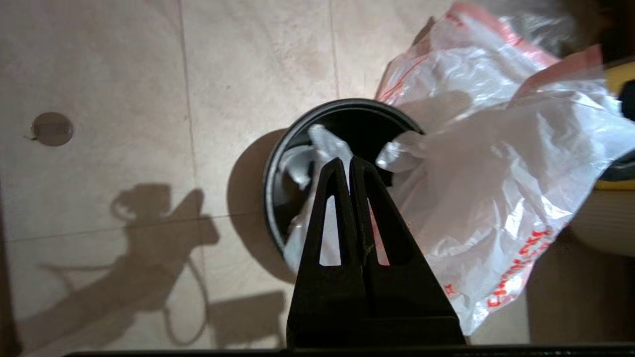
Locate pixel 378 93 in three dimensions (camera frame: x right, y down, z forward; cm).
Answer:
(13.7, -19.8, 71.9)

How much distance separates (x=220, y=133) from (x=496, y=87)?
52.6 cm

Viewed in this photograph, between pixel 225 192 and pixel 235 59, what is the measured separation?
27.0 cm

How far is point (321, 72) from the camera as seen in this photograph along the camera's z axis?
0.705 m

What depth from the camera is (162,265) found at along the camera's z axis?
618mm

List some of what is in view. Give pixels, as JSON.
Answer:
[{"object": "bag", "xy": [496, 188]}]

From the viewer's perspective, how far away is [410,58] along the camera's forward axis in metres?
0.683

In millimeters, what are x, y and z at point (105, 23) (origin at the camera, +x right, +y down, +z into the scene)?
(-387, -292, 590)

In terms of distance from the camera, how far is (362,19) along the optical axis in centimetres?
73.6

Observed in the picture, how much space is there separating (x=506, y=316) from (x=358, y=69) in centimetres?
71.0

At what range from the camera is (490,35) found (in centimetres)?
59.8

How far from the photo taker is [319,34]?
70.8cm

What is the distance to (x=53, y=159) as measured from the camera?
1.870ft

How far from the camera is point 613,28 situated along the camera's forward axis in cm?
79.9
